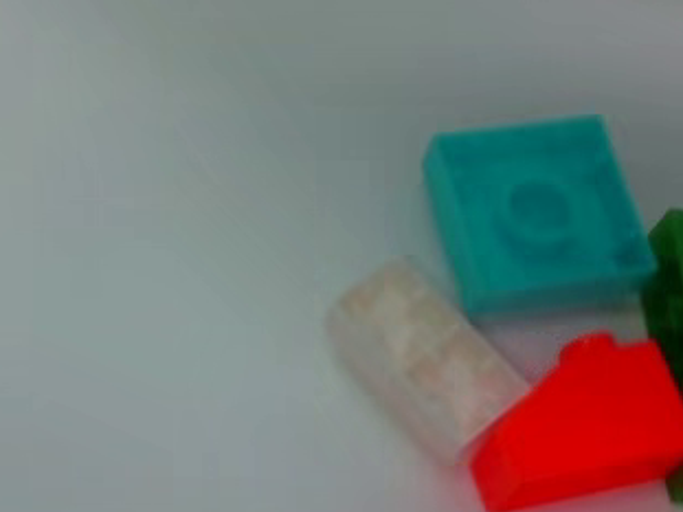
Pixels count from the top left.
Q1. Does the blue block at (532, 203) have a width smaller than 1.9 centimetres? Format: JSON
A1. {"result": false}

Q2. Is the red block at (605, 423) narrow enough to fit in the gripper, which opens to 5 centimetres? Format: JSON
A2. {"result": true}

Q3. Does the blue block at (532, 203) have to shift right or left so it's in the horizontal middle of the photo? Format: JSON
A3. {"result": "left"}

Q4. Right or left: which way would the red block at (605, 423) need to move to be horizontally centred in the frame? Format: JSON
A4. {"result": "left"}

Q5. To reach the blue block at (532, 203), which vertical direction in the picture must the red block at (605, 423) travel? Format: JSON
A5. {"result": "up"}

